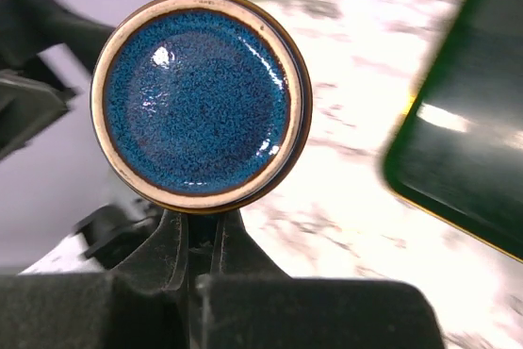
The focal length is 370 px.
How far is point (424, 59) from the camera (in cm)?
34.0
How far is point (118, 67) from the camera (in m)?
0.094
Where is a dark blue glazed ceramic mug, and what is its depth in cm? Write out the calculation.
Pixel: (201, 87)
Edge pixels: (95, 128), (307, 75)
Apparent size = √((307 − 95)² + (128 − 75)²) = 219 px
True size ≈ 5.5 cm
Distance = focal length × true size / apparent size = 370 × 5.5 / 219 = 9.3 cm
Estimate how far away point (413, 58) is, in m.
0.349
